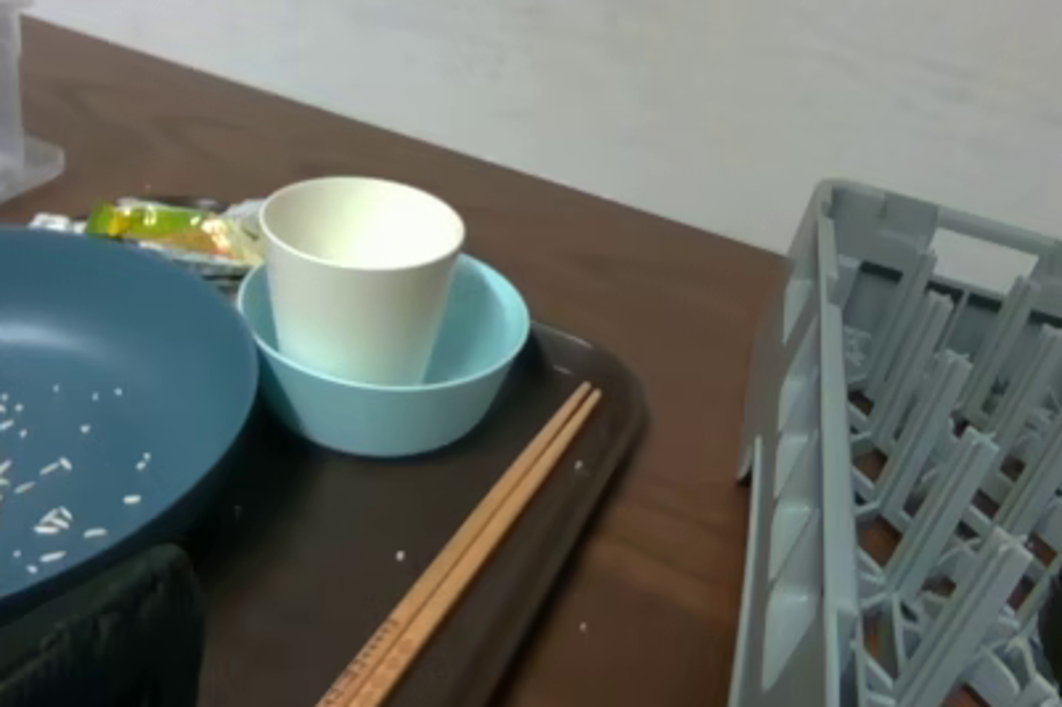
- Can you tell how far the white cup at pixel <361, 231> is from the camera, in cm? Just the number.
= 34.9
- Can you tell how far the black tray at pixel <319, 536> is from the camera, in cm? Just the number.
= 30.7
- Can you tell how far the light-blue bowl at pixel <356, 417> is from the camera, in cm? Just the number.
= 33.0
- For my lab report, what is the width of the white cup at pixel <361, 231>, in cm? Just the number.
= 6.5
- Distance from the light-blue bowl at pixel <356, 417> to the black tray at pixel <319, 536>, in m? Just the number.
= 0.047
